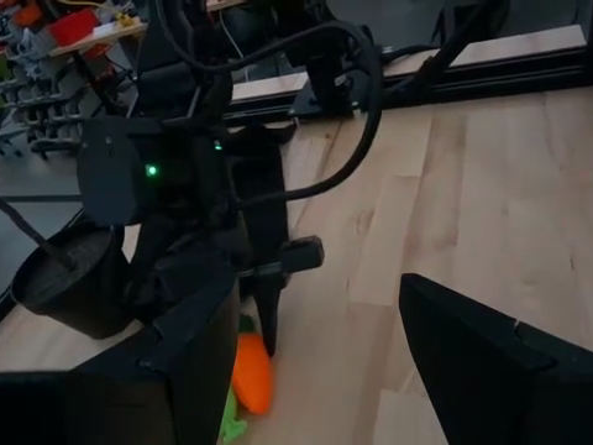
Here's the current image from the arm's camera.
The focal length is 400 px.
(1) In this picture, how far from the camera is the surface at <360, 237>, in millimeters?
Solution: 458 millimeters.
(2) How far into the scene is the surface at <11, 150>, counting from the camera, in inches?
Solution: 155.6 inches.
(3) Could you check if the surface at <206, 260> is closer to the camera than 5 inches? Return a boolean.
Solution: False
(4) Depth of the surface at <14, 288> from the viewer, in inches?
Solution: 16.5 inches.
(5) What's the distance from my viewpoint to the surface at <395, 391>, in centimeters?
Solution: 32.2 centimeters.
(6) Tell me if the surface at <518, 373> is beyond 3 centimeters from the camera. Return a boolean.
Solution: True
